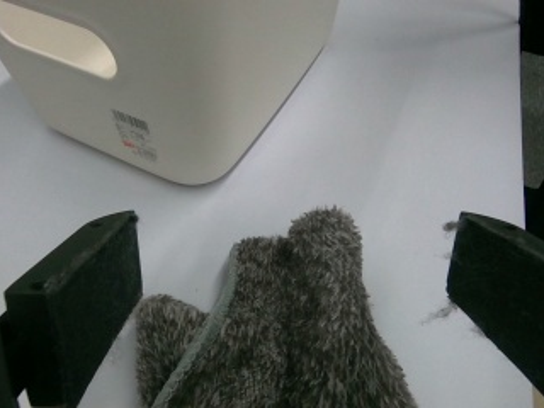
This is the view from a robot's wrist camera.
the bin at column 182, row 84 distance from viewpoint (centimeters)	17.6
camera-to-cloth at column 301, row 339 distance (centimeters)	15.4
the cloth at column 301, row 339 → the spot at column 260, row 283 length (centimeters)	4.5
depth at the spot at column 260, row 283 (centimeters)	19.2
the spot at column 51, row 140 distance from viewpoint (centimeters)	27.8
depth of the spot at column 194, row 177 (centimeters)	24.3
farther from lens, the spot at column 417, row 126 or the spot at column 232, row 298	spot at column 417, row 126
